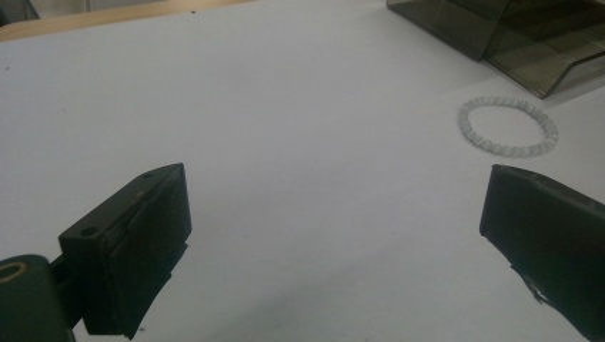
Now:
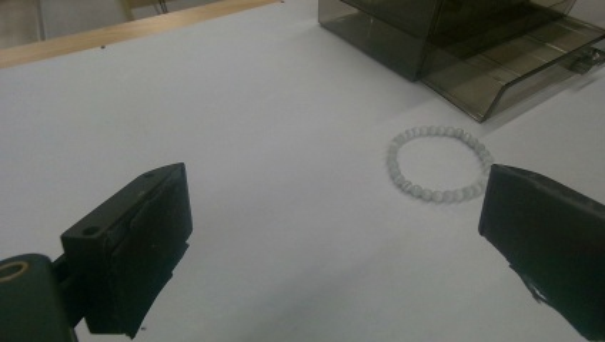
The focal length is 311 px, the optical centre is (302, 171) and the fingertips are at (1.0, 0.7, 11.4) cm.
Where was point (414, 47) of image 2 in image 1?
[485, 28]
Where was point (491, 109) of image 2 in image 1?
[553, 88]
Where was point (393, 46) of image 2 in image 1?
[461, 27]
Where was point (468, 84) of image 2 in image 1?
[532, 66]
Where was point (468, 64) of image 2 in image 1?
[540, 46]
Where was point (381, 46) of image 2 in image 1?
[449, 28]
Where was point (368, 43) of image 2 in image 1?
[436, 25]
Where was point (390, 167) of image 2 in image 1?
[461, 126]
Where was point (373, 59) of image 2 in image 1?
[439, 39]
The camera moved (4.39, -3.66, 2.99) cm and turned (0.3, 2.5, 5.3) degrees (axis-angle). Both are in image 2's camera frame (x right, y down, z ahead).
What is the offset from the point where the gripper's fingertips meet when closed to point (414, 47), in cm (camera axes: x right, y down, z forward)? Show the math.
In image 1: (485, 28)
Lens distortion: small
With the camera's turn undone = (485, 28) rotated by (-0.3, -2.5, -5.3) degrees = (453, 18)
Disparity in x = 453 - 414 = 39 px
Pixels from centre = 453 - 302 = 151 px
Depth = (focal length × move right - pixels from centre × move ahead) / disparity = (311 × 4.39 - 151 × 2.99) / 39 = (1365.29 - 451.49) / 39 = 913.8 / 39 = 23.4 cm
Right of the camera = (x - centre x) × depth / focal length = (414 - 302) × 23.4 / 311 = 8.4 cm
Down from the camera = (y - centre y) × depth / focal length = (47 - 171) × 23.4 / 311 = -9.3 cm
Offset = (right, down, depth) - fingertips = (8.4, -9.3, 23.4) - (1.0, 0.7, 11.4) = (7.4, -10.0, 12.0) cm
Between the fingers? no
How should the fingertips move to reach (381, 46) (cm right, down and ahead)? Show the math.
In image 1: (449, 28)
Lens distortion: small
With the camera's turn undone = (449, 28) rotated by (-0.3, -2.5, -5.3) degrees = (419, 21)
Disparity in x = 419 - 381 = 38 px
Pixels from centre = 419 - 302 = 117 px
Depth = (focal length × move right - pixels from centre × move ahead) / disparity = (311 × 4.39 - 117 × 2.99) / 38 = (1365.29 - 349.83) / 38 = 1015.46 / 38 = 26.7 cm
Right of the camera ≈ 6.9 cm
Down from the camera ≈ -10.9 cm
Offset = (right, down, depth) - fingertips = (6.9, -10.9, 26.7) - (1.0, 0.7, 11.4) = (5.9, -11.6, 15.3) cm
Between the fingers? no
